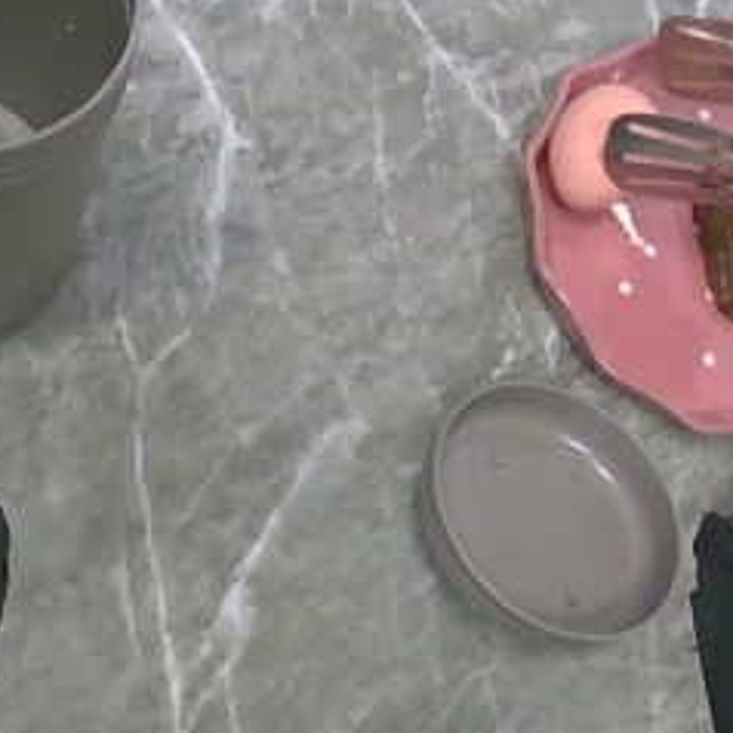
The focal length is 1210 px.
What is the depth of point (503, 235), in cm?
53.7
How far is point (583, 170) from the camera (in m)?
0.52
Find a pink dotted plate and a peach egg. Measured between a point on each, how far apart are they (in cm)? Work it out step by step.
Pink dotted plate: pixel (620, 275), depth ~ 54.3 cm
Peach egg: pixel (586, 186), depth ~ 52.1 cm
Gap in the image plane ~ 4.1 cm
Depth gap = 54.3 - 52.1 = 2.2 cm
Distance = sqrt(gap in the image plane**2 + depth gap**2) = sqrt(4.1**2 + 2.2**2) = 4.7 cm
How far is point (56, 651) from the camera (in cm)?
42.0
